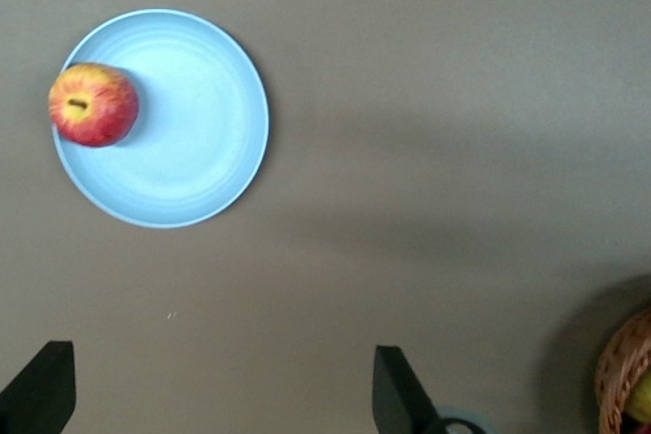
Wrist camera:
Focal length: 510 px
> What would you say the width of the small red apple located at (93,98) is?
7.5 cm
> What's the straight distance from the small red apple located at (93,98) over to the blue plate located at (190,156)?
10.7 cm
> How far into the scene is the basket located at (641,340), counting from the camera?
46.6 cm
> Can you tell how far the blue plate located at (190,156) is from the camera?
48.9 cm
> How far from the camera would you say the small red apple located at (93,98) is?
42.5 cm
